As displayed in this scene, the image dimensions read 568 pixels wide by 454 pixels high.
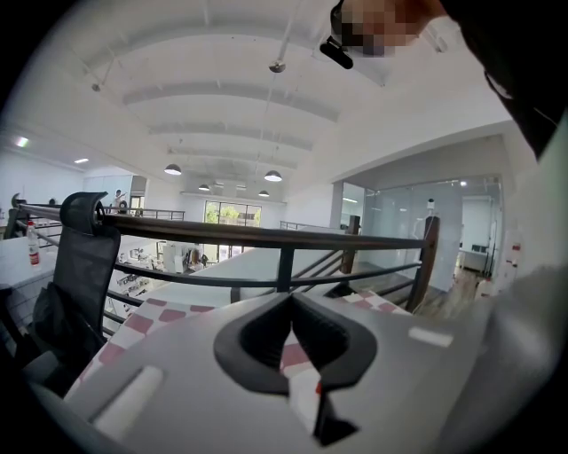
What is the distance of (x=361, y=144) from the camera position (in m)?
2.01

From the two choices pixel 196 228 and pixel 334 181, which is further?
pixel 334 181

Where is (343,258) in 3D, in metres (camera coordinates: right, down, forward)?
(1.103, 0.609, 2.461)

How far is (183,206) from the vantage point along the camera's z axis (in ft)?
14.92

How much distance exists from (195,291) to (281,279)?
1602 mm

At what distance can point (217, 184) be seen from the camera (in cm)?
501.3

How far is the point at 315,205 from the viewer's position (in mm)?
3978

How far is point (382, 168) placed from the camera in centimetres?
256.4

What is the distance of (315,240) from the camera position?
0.57 metres

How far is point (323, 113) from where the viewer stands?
244.7 cm

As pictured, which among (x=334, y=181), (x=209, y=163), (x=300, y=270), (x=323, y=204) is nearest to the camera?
(x=300, y=270)

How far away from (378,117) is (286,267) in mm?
2659

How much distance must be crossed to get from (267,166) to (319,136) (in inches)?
86.60

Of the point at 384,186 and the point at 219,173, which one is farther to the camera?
the point at 219,173

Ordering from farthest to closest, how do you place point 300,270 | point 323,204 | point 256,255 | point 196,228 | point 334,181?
point 323,204 > point 334,181 > point 300,270 > point 256,255 > point 196,228

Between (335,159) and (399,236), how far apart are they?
8.930 ft

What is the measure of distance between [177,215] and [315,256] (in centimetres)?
531.5

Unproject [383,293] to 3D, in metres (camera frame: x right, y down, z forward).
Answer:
(0.755, 0.511, 0.843)

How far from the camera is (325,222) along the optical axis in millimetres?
3565

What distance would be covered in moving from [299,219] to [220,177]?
3.66m

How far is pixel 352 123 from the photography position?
84.46 inches

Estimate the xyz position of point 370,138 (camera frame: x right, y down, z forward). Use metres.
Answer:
(1.414, -1.493, 1.792)

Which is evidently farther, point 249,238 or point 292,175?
point 292,175
